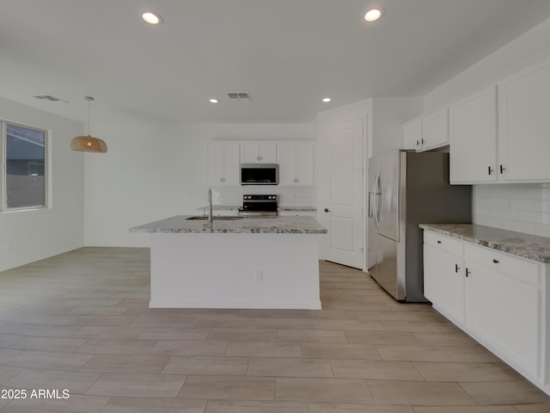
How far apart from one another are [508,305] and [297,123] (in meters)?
4.42

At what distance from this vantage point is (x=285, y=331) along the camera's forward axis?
2.22 meters

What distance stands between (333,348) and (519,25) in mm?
3113

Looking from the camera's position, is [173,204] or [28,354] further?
[173,204]

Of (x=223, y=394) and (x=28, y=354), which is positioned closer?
(x=223, y=394)

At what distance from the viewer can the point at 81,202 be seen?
17.4 feet

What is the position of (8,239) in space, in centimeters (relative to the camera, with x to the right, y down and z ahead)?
(-420, 52, 391)

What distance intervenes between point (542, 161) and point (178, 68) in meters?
3.41

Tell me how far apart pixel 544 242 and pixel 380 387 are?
63.5 inches

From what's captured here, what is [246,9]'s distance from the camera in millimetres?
1892

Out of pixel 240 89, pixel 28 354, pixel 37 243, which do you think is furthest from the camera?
pixel 37 243

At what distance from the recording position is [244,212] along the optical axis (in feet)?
15.8

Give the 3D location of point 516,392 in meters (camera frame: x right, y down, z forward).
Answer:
(1.53, 1.17, 1.57)

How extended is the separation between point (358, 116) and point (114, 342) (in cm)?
411

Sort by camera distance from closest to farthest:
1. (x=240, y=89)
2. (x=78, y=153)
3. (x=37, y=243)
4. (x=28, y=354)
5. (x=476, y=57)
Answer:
1. (x=28, y=354)
2. (x=476, y=57)
3. (x=240, y=89)
4. (x=37, y=243)
5. (x=78, y=153)

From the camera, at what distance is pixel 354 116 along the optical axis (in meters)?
3.96

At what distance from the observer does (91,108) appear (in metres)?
4.29

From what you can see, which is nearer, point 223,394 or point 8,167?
point 223,394

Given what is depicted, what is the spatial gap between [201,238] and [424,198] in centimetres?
247

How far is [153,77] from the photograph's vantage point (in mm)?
3037

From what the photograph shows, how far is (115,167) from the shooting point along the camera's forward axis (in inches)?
211

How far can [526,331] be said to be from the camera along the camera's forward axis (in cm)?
159

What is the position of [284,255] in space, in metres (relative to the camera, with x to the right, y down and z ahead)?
(0.10, 0.52, 2.64)
